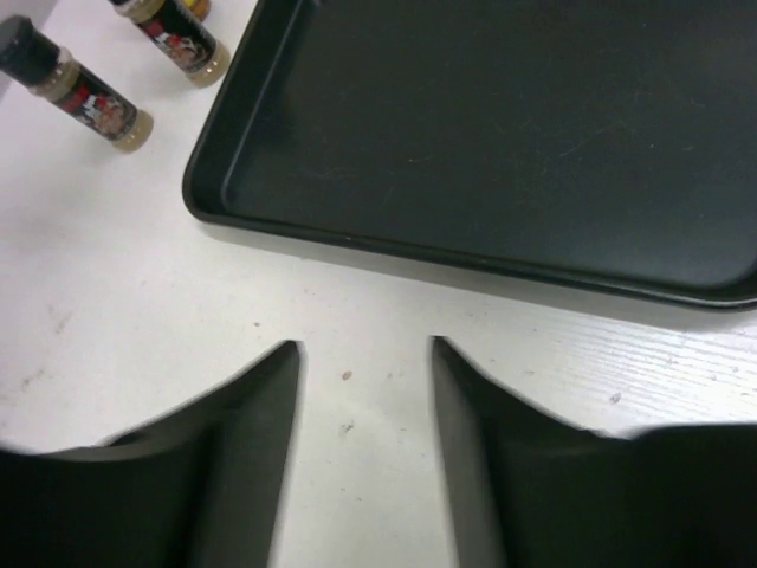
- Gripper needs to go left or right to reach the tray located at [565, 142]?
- It's right for the tray located at [565, 142].
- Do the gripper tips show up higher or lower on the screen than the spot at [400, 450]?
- The gripper tips are higher in the photo.
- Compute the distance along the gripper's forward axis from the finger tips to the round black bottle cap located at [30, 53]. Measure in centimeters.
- Around 23.4 cm to go.
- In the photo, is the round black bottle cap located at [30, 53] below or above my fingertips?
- The round black bottle cap located at [30, 53] appears above the fingertips in the photo.
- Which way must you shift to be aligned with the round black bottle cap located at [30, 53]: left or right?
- Should be left.
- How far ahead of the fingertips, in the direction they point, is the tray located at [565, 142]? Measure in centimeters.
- Around 13.3 cm to go.
